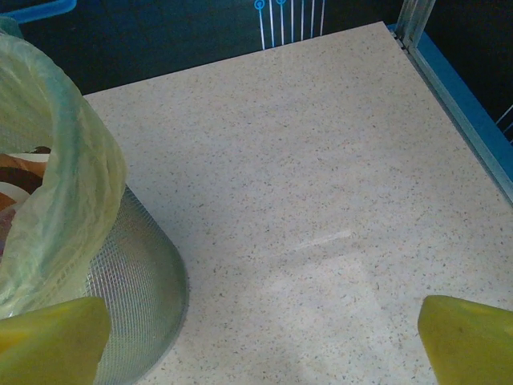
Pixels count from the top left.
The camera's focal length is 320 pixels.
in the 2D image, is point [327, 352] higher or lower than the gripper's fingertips Lower
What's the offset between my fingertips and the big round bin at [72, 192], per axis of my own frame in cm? Left: 8.7cm, up: 1.0cm, forward: 6.0cm
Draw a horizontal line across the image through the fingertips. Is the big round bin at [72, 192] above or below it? Above
